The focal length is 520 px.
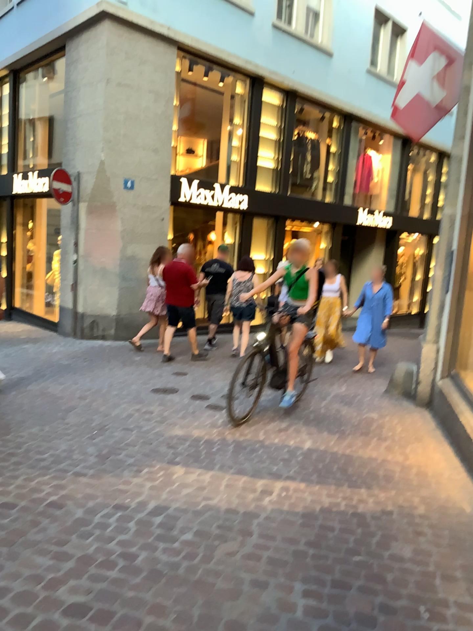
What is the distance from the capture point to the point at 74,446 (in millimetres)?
3758

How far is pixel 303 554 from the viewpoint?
255cm

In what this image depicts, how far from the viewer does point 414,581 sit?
7.79 feet

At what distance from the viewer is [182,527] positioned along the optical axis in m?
2.72

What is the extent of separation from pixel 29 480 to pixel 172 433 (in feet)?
4.43

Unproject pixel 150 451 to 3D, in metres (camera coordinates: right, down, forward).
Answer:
(-0.62, 1.04, 3.82)

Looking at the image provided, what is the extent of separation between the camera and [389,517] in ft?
9.96

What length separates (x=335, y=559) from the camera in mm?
2521

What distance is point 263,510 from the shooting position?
301cm

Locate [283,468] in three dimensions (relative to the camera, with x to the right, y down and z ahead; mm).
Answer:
(338, 1131, 3713)

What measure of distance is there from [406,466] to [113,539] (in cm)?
236

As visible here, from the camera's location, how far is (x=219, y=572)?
2336 mm

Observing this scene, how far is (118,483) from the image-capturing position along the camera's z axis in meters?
3.21

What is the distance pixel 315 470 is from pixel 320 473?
0.05 m

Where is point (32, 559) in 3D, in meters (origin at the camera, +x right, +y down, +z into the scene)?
(-0.90, 1.11, 2.31)
